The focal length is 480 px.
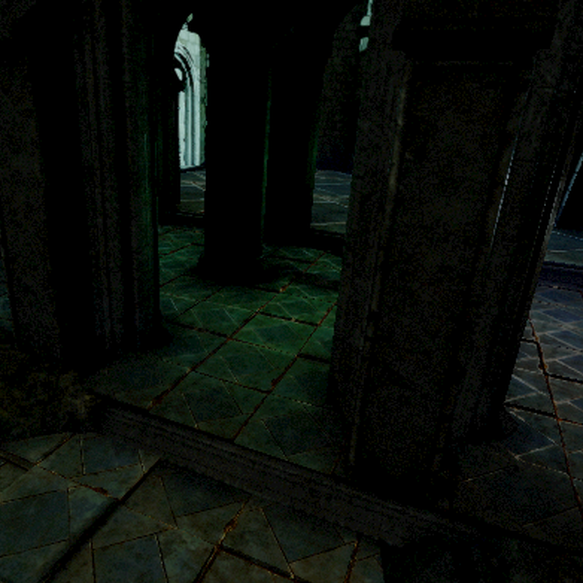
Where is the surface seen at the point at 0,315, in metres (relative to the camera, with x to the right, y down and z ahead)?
(-3.53, 0.29, 5.39)

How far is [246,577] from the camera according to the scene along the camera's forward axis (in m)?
2.88

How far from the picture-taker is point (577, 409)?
4637 mm

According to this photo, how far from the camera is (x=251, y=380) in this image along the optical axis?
180 inches

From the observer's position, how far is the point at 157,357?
15.7ft

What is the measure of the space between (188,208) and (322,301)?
227 inches

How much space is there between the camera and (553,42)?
286 centimetres

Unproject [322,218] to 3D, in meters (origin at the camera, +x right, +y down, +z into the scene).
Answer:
(0.61, -1.64, 10.89)

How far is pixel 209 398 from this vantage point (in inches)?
166

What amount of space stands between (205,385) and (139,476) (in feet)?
3.62

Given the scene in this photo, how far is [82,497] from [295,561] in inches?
59.8

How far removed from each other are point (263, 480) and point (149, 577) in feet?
3.40

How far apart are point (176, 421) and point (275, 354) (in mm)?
1520

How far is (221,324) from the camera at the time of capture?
5.60 m

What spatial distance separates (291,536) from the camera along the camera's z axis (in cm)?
318

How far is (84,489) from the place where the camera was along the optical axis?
3.26m

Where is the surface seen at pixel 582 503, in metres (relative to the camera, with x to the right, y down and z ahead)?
(1.95, 1.45, 3.49)

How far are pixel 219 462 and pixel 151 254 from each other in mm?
2135
